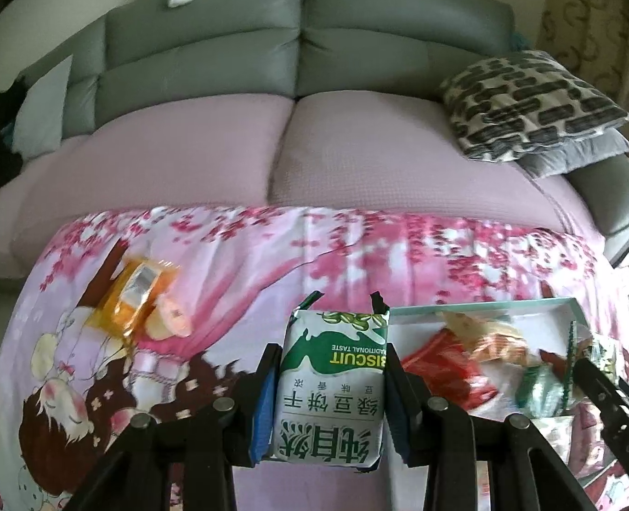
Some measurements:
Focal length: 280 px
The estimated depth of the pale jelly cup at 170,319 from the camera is 0.237 m.
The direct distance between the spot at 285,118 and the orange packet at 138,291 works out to 0.603 m.
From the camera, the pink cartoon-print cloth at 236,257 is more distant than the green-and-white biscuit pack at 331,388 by 0.221 m.
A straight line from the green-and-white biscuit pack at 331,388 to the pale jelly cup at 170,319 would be 0.204 m long.
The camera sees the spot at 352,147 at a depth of 0.485 m.
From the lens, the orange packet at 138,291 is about 0.237 m away.
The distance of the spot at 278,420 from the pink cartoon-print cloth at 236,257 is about 0.245 m.
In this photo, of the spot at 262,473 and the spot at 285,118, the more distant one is the spot at 285,118.
